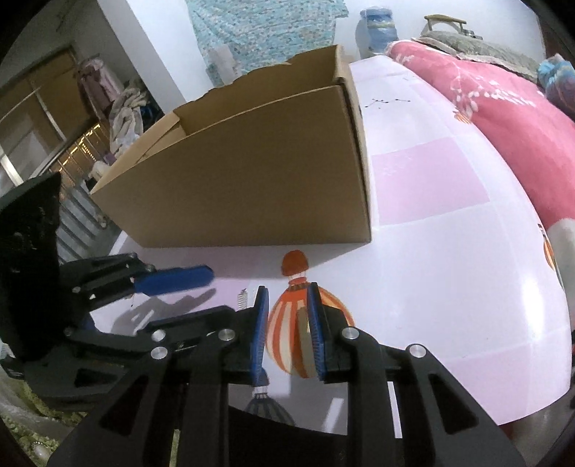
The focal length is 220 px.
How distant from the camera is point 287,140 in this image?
98 mm

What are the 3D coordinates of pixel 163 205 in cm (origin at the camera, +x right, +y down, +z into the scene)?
(-10.2, -2.3, 16.4)

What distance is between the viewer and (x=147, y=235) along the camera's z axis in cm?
22.6

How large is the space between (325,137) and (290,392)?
13.8cm

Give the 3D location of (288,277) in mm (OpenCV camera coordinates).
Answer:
(1, 32, 160)

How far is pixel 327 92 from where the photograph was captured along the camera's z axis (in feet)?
0.25

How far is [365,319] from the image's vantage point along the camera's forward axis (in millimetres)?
121

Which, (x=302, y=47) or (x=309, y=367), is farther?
(x=302, y=47)

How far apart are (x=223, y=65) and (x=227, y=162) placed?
6.421 ft

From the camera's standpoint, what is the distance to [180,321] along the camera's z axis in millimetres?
103

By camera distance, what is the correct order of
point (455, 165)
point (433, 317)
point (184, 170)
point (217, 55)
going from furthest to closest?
point (217, 55)
point (455, 165)
point (184, 170)
point (433, 317)

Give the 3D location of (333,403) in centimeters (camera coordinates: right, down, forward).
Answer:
(2.5, 9.4, 9.6)

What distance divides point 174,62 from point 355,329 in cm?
196.6

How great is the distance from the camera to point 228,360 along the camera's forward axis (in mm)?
66

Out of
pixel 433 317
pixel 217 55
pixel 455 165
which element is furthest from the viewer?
pixel 217 55

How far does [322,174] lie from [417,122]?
0.643ft

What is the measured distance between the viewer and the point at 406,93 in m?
0.27

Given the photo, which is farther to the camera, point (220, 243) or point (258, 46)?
point (258, 46)

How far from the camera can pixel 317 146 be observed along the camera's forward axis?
98 millimetres

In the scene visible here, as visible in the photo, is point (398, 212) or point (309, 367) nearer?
point (309, 367)

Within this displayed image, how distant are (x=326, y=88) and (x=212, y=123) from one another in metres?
0.31

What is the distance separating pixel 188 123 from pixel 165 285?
303mm

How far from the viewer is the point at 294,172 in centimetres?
11.4
